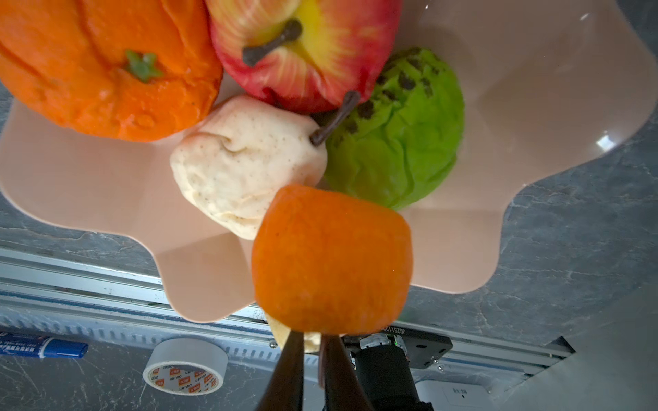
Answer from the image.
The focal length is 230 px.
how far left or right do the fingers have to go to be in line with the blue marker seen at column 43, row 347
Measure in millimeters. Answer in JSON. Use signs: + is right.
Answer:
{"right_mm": -292}
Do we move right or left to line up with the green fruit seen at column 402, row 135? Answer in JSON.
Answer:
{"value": "right"}
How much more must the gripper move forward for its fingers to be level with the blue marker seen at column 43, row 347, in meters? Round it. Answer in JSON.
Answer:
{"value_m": 0.10}
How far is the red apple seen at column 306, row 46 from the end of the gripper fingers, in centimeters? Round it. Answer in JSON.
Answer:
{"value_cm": 10}
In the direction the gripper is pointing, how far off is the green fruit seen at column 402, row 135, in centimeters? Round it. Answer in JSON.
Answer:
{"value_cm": 3}
